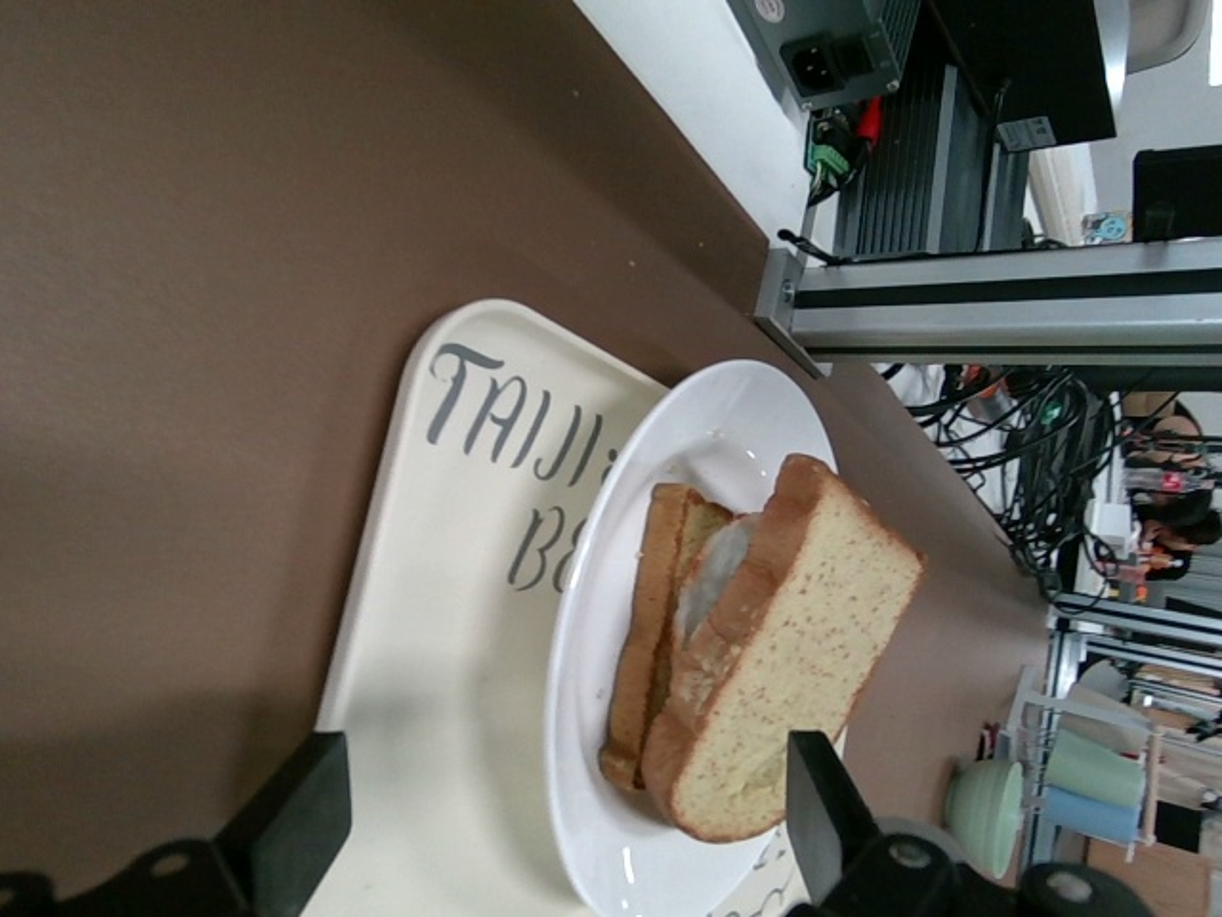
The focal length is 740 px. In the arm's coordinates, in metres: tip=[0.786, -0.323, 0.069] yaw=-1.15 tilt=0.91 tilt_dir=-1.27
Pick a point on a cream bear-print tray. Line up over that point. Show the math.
Cream bear-print tray: at (451, 574)
Spot straight below the gripper: (382, 664)
Gap right in the image ≈ 0.027 m
Gap up in the image ≈ 0.019 m
Image right, in the arm's axes = (cos(yaw), sin(yaw)) = (cos(-1.15), sin(-1.15)) = (0.408, -0.913)
Image up, in the arm's axes = (-sin(yaw), cos(yaw)) = (0.913, 0.408)
Move = gap right × image right + gap up × image up = 0.027 × (0.408, -0.913) + 0.019 × (0.913, 0.408) = (0.028, -0.017) m
New position = tip + move = (0.786, -0.323) + (0.028, -0.017) = (0.814, -0.340) m
Distance to move = √(0.028² + (-0.017)²) = 0.033 m
Already lined up (within 0.02 m)? 0.033 ≥ 0.02, so no
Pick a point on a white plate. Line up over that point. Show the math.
White plate: at (594, 652)
Spot straight below the gripper: (382, 664)
Gap right in the image ≈ 0.089 m
Gap up in the image ≈ -0.030 m
Image right, in the arm's axes = (cos(yaw), sin(yaw)) = (cos(-1.15), sin(-1.15)) = (0.408, -0.913)
Image up, in the arm's axes = (-sin(yaw), cos(yaw)) = (0.913, 0.408)
Move = gap right × image right + gap up × image up = 0.089 × (0.408, -0.913) + (-0.030) × (0.913, 0.408) = (0.009, -0.093) m
New position = tip + move = (0.786, -0.323) + (0.009, -0.093) = (0.795, -0.416) m
Distance to move = √(0.009² + (-0.093)²) = 0.093 m
Already lined up (within 0.02 m)? 0.093 ≥ 0.02, so no
